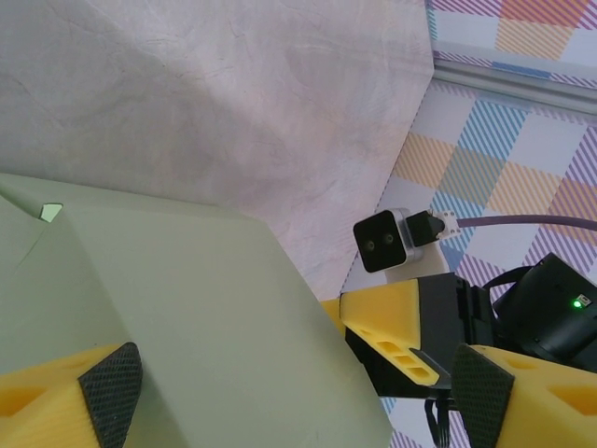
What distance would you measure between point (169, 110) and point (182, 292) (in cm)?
10.3

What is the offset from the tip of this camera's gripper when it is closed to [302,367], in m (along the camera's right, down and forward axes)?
(0.003, 0.027, 0.068)

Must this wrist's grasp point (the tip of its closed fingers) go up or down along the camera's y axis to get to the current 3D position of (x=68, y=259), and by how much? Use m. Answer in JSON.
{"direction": "up", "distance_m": 0.025}

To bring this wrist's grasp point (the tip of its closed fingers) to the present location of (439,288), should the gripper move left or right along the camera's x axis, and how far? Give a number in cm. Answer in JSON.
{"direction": "right", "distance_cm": 7.5}

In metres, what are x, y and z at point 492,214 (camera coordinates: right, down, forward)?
(0.351, -0.019, 0.640)

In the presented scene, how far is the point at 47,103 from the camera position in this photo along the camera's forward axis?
0.136 meters

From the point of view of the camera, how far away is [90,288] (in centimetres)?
10.5

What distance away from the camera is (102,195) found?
6.00 inches

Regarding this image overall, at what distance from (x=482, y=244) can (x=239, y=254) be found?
0.581 m

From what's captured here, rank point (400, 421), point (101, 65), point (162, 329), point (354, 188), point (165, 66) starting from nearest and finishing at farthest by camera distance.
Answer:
point (162, 329) → point (101, 65) → point (165, 66) → point (354, 188) → point (400, 421)

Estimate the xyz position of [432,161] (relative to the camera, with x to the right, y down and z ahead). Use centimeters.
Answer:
(26.1, -12.0, 68.5)

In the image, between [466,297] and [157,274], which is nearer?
[157,274]

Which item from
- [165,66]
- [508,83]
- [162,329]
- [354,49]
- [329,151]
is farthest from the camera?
[508,83]

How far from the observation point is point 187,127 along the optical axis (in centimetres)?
20.0

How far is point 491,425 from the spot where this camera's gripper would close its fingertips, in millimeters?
44

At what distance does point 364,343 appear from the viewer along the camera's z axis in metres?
0.253

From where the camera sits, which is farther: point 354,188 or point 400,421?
point 400,421

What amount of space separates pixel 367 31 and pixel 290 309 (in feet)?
0.914

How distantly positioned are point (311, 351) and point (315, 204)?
240 mm

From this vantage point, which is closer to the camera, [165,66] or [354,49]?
[165,66]

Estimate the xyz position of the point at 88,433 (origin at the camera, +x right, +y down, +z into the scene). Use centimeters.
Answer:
(-4.0, 4.0, 7.0)

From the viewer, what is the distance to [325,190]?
1.341ft

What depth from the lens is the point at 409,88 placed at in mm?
533

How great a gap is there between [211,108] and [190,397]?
0.528ft

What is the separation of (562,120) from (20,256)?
29.54 inches

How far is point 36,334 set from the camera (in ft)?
0.354

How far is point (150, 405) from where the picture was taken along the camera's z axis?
0.303 feet
